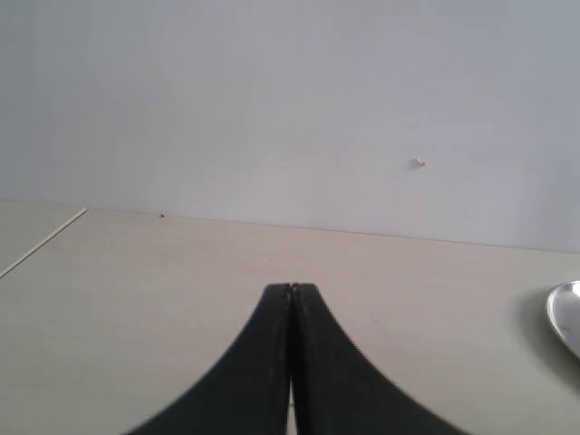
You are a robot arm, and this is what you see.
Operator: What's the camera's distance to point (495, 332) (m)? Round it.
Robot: 0.50
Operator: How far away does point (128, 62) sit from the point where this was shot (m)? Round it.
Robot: 0.60
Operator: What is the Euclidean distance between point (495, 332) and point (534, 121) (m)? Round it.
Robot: 0.29
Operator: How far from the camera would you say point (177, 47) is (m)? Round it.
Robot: 0.59
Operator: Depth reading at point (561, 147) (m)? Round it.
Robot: 0.62
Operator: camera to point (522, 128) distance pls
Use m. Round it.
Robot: 0.61
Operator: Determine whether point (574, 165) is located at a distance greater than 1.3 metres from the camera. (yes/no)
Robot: no
